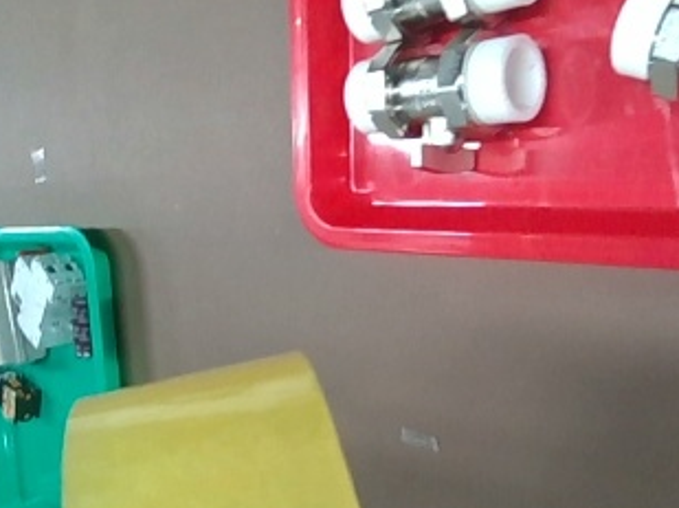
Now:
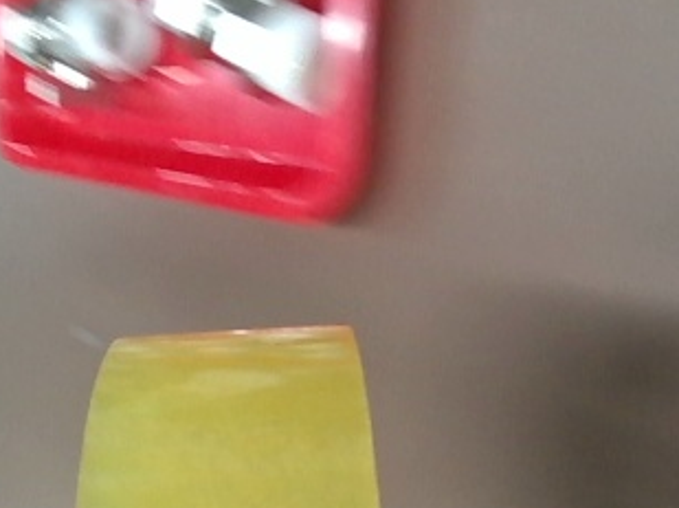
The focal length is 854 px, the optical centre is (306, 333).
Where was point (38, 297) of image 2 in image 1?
[334, 396]
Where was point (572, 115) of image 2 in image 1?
out of view
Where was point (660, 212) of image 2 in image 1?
out of view
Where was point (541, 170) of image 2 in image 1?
out of view
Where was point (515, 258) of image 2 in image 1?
out of view
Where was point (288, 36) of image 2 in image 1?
out of view
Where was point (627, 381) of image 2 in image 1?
out of view
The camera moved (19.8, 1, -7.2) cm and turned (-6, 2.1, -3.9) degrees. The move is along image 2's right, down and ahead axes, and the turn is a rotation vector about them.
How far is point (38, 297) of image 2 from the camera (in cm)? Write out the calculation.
In image 1: (334, 396)
Lens distortion: small
Without the rotation = (334, 396) rotated by (6, -2.1, 3.9) degrees = (301, 307)
Disparity in x = 301 - 38 = 263 px
Pixels from centre = 301 - 306 = -5 px
Depth = (focal length · move right - pixels from centre · move ahead) / disparity = (854 · 19.8 - (-5) · (-7.2)) / 263 = (16909.2 - 36) / 263 = 16873.2 / 263 = 64.2 cm
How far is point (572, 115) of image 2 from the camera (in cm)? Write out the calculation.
In image 1: out of view, so can't triangulate
Depth ≈ 32.7 cm
